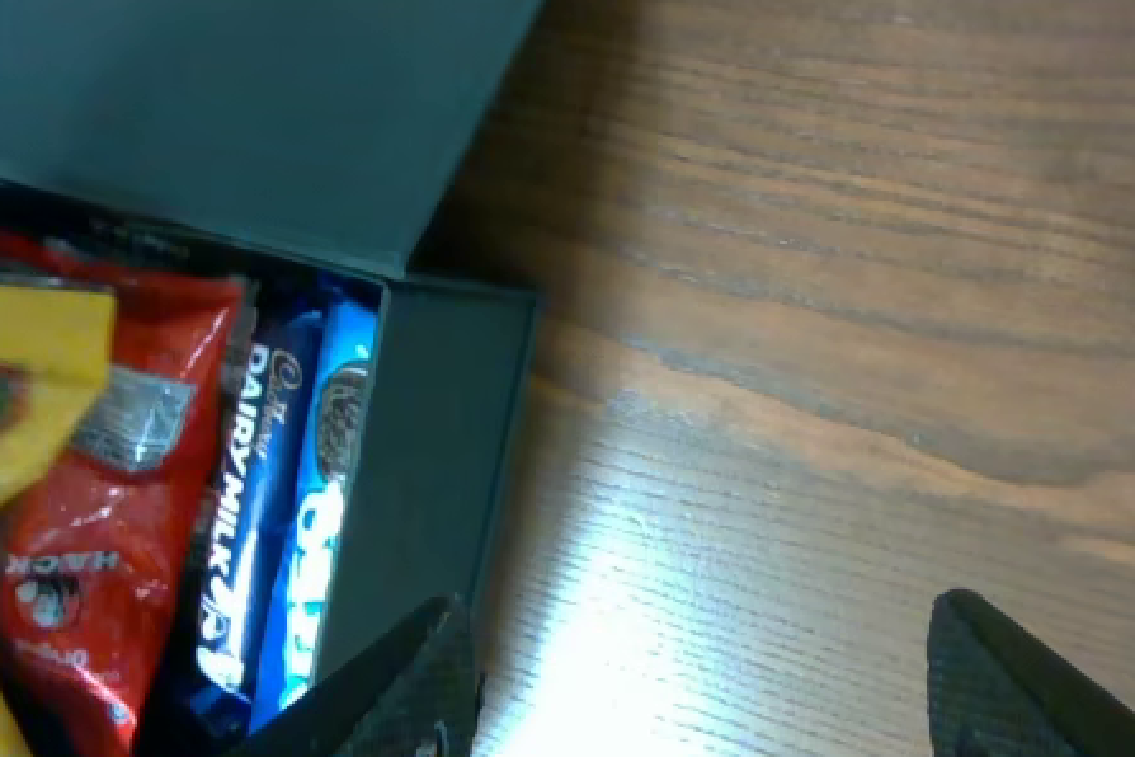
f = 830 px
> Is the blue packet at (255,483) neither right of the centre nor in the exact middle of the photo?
yes
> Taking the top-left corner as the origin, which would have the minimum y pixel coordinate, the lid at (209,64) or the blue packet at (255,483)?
the lid
